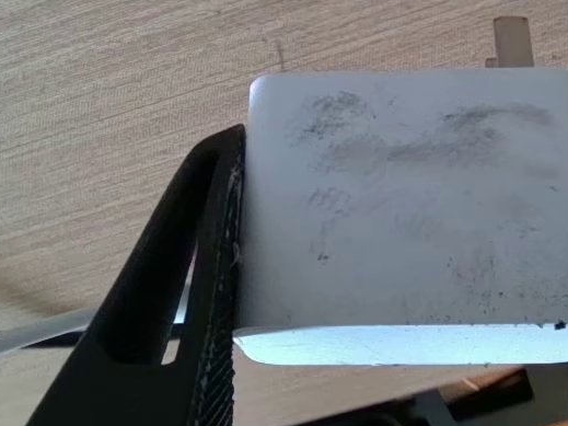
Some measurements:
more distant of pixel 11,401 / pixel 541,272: pixel 11,401
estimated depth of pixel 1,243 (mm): 240
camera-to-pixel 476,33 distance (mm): 199
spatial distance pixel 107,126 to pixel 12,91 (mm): 27
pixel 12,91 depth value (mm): 201
